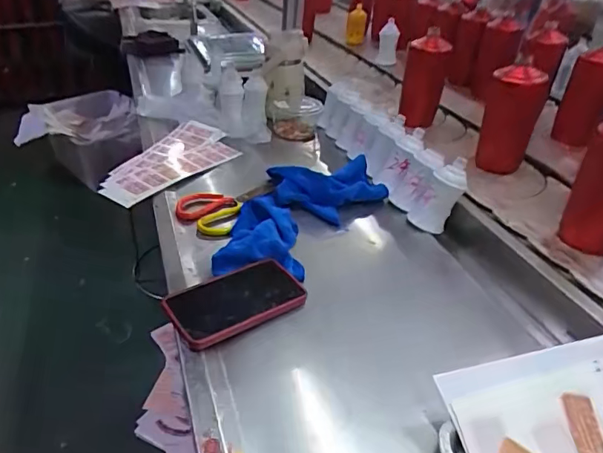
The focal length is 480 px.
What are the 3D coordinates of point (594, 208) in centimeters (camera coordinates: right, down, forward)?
(41.3, -2.5, 73.8)

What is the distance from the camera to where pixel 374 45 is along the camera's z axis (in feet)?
6.84

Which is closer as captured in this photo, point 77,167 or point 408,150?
point 408,150

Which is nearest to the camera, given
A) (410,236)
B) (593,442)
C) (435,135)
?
(593,442)

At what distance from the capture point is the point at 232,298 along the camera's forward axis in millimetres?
566

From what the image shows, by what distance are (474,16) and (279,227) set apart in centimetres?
120.6

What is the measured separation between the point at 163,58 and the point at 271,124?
524 millimetres

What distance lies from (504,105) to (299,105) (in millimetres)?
401

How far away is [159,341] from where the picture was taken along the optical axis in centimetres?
84.9

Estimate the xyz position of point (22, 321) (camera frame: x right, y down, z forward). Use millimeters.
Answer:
(-957, 324, 1551)

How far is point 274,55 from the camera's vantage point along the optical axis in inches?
43.02

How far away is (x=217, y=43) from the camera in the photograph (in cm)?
125.8

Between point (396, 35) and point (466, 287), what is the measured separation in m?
1.16

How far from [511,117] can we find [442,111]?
1.037ft

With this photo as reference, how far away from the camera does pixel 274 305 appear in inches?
22.75

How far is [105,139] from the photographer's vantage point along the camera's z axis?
6.371 feet

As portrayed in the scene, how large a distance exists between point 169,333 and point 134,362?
2.223 ft

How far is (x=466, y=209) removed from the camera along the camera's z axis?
80.0cm

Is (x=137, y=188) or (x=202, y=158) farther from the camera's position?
(x=202, y=158)

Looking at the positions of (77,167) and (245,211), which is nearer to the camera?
(245,211)

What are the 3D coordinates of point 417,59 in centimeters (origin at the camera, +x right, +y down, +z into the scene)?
(24.4, -35.9, 107.7)

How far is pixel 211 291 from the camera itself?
0.58 metres

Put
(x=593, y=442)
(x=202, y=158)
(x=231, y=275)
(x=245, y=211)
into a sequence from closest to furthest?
(x=593, y=442) → (x=231, y=275) → (x=245, y=211) → (x=202, y=158)
